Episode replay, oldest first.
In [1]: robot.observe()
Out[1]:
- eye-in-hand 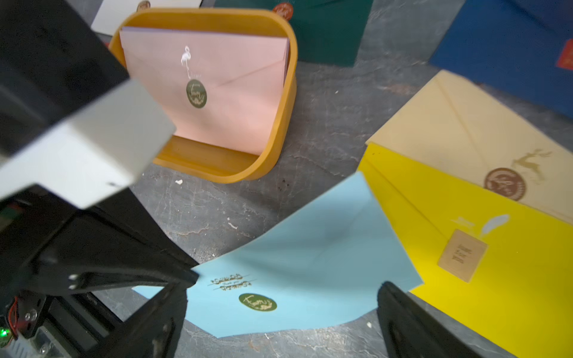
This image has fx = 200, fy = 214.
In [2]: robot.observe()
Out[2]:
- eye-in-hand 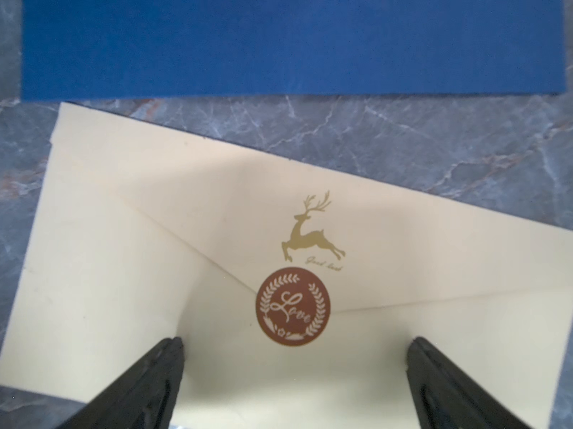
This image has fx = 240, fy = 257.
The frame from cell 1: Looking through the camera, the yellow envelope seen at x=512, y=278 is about 17.2 centimeters away.
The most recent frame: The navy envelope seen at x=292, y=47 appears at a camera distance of 9.6 centimeters.
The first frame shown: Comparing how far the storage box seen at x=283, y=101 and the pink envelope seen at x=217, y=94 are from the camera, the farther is the pink envelope.
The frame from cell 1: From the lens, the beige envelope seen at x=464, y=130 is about 19.6 centimeters away.
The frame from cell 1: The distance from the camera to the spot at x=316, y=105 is 23.9 centimeters.
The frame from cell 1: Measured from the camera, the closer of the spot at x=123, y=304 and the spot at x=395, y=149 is the spot at x=395, y=149.
